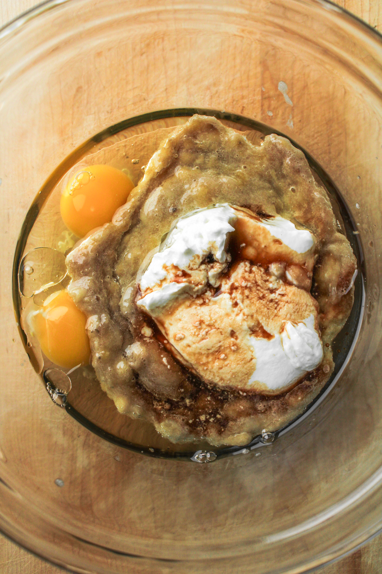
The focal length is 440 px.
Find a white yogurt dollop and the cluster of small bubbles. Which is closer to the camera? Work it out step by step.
White yogurt dollop: pixel (214, 241), depth ≈ 18.7 cm
Cluster of small bubbles: pixel (57, 386), depth ≈ 24.2 cm
Compare the depths: 18.7 < 24.2
Closer: white yogurt dollop
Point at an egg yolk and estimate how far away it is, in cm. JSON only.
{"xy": [62, 331], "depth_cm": 21.2}
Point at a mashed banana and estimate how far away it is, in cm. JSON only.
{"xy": [162, 359], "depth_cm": 20.3}
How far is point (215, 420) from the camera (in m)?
0.213
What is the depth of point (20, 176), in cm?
25.1
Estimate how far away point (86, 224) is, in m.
0.227
